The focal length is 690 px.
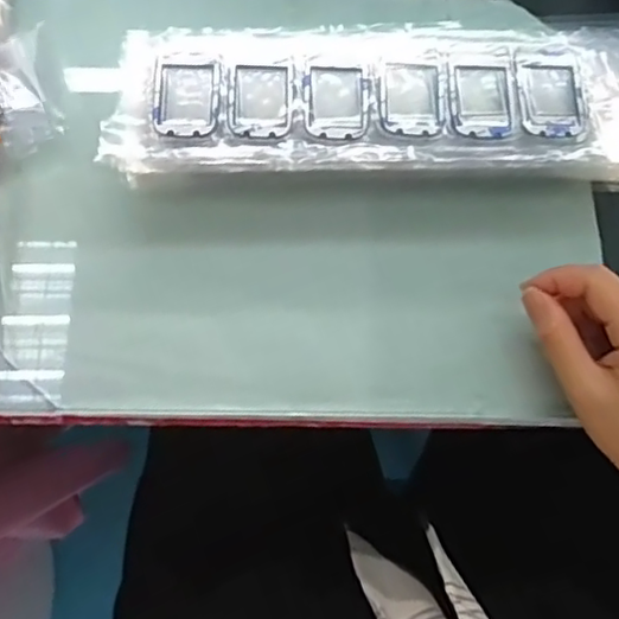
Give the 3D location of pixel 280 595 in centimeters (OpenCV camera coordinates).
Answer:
(-2.0, 16.3, 46.8)

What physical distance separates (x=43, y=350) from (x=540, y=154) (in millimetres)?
299

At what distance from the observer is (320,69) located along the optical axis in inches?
14.42

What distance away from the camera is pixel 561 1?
0.509 m

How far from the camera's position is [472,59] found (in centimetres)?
37.2

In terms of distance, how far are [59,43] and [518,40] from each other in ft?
0.957

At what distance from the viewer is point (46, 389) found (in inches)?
15.69

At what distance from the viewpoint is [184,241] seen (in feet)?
1.288

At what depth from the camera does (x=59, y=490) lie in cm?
71.2

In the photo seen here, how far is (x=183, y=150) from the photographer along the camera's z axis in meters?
0.359

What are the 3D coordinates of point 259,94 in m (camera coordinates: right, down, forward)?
(-0.028, -0.122, 0.363)

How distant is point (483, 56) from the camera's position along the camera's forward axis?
373mm

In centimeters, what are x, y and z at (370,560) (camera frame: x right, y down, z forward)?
(3.8, 15.3, 50.6)

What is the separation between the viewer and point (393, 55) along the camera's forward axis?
368 mm
